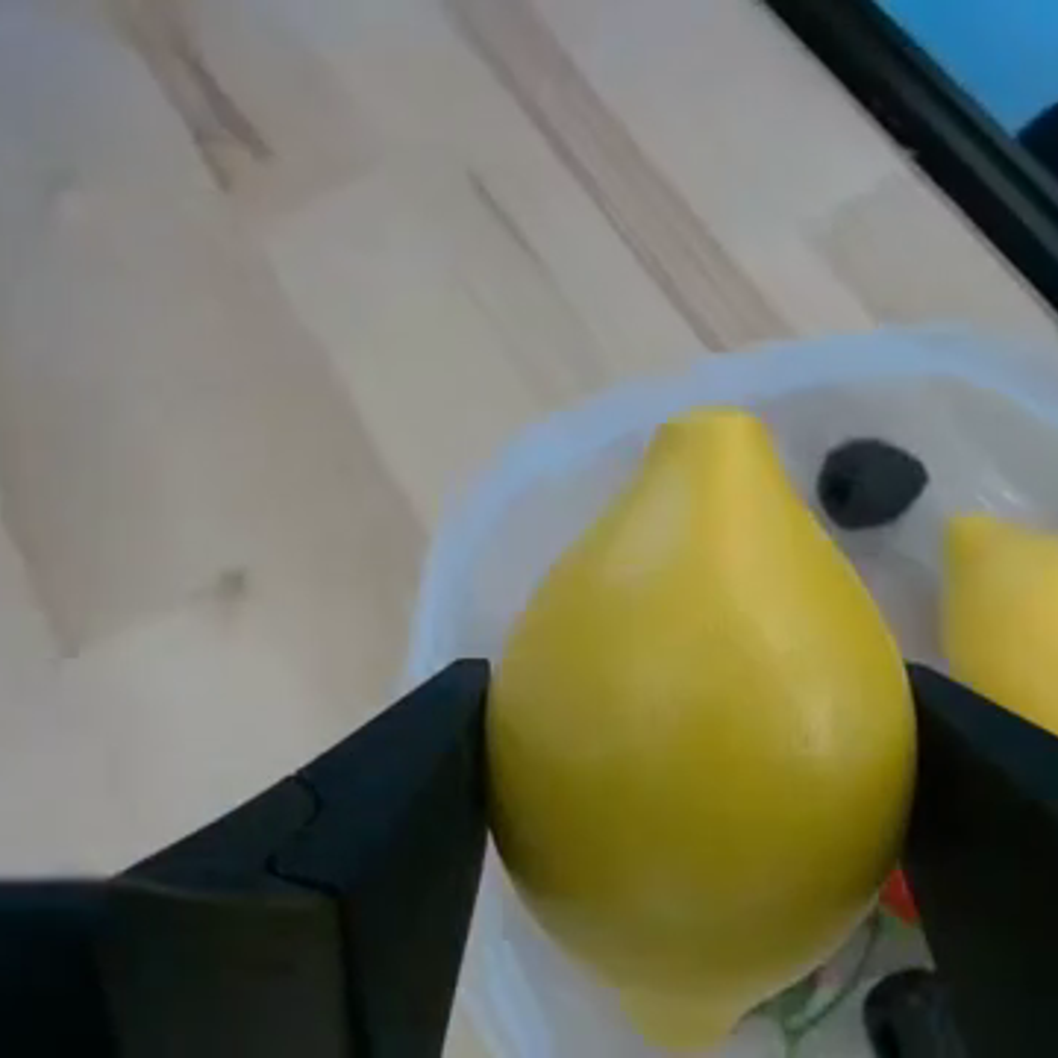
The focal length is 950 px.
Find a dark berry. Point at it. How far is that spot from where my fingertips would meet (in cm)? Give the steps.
Where the fingertips would meet: pixel (693, 704), depth ≈ 11.0 cm
Dark berry: pixel (874, 480), depth ≈ 24.4 cm
Ahead = object depth - fingertip depth = 24.4 - 11.0 = 13.4 cm
Right of the fingertips ≈ 5.9 cm
Down from the fingertips ≈ -3.4 cm
Distance = √(ahead² + right² + down²) = √(13.4² + 5.9² + (-3.4)²) = 15.0 cm
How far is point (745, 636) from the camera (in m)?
0.08
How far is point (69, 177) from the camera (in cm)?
30.4
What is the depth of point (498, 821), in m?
0.09
